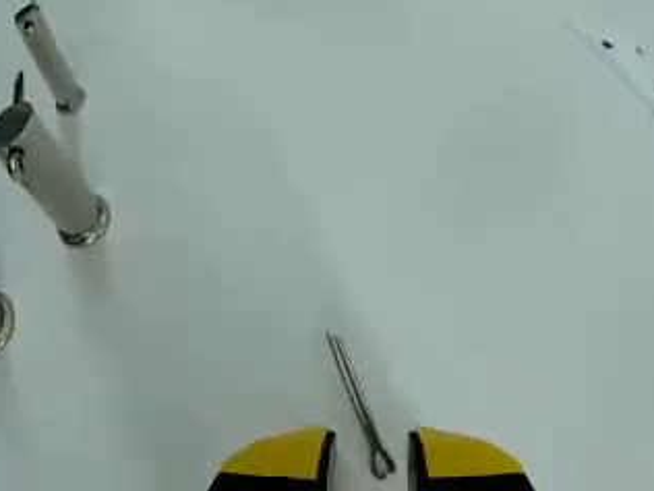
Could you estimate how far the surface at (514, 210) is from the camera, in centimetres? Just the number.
16.9
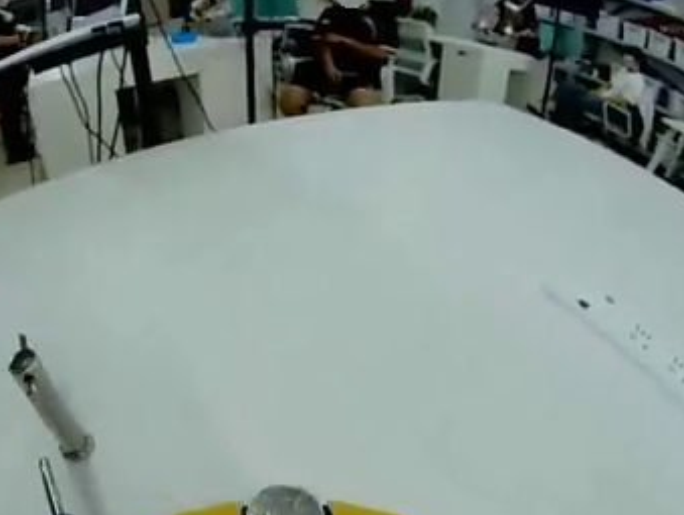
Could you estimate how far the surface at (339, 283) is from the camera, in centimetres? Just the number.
28.1
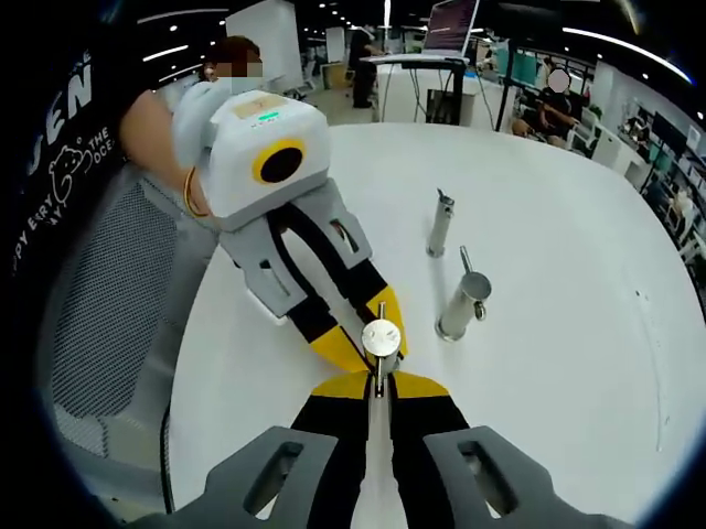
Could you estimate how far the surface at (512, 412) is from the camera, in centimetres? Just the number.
12.7
